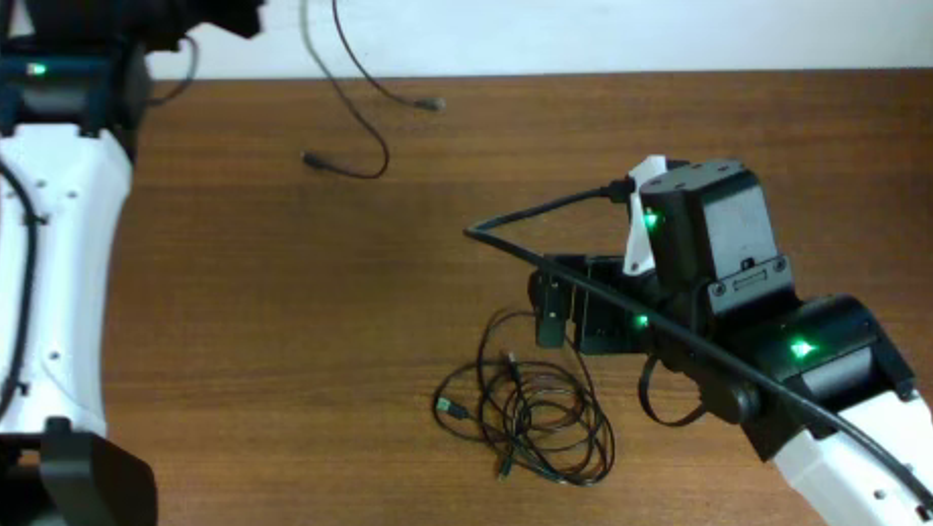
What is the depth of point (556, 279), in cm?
63.2
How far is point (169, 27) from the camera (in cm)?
61.6
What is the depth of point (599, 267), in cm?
61.7
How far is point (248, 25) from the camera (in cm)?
64.0
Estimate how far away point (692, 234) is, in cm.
51.3
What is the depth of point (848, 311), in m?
0.473
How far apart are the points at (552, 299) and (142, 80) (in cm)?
30.0
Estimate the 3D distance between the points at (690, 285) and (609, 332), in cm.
10.9
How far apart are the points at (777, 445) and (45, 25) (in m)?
0.483
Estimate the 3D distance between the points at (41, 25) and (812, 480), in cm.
50.6
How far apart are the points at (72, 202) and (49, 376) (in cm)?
10.0
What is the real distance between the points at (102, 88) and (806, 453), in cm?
42.7
